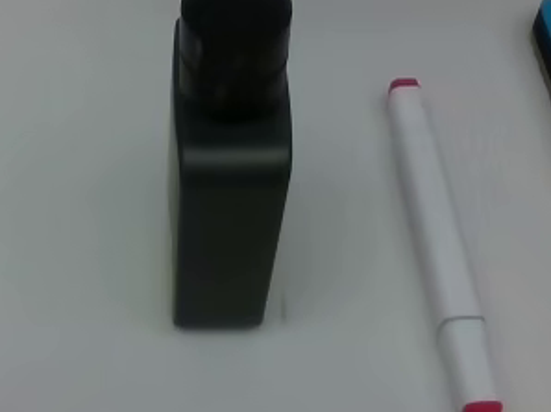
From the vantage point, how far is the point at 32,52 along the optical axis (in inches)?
19.04

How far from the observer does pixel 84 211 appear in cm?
43.8

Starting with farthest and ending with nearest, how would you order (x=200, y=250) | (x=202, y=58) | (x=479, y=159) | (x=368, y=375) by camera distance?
(x=479, y=159)
(x=368, y=375)
(x=200, y=250)
(x=202, y=58)

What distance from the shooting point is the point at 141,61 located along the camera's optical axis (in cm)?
48.7

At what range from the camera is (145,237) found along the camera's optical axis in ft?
1.424

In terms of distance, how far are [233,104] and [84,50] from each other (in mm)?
179

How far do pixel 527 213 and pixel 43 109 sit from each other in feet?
0.663

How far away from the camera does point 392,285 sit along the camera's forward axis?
17.08 inches

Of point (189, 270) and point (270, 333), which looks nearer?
point (189, 270)

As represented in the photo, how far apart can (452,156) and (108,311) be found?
15.9 centimetres

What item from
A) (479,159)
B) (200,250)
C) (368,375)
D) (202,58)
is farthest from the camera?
(479,159)

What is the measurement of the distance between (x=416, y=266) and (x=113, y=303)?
0.117 meters

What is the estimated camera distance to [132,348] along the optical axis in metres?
0.406

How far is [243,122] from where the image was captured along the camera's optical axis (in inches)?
13.19

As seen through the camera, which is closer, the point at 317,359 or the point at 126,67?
the point at 317,359

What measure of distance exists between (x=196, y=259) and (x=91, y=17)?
0.177 metres

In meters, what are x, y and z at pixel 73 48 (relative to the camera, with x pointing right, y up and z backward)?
(-0.089, 0.069, -0.488)

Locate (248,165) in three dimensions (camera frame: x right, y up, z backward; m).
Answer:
(-0.008, 0.012, -0.332)

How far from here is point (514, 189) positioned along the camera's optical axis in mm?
467

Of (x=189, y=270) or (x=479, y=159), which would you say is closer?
(x=189, y=270)

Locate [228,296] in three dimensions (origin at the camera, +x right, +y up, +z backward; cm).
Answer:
(-1.6, -3.2, -39.2)

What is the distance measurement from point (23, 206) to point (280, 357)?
4.65 inches

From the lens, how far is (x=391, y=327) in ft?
1.388
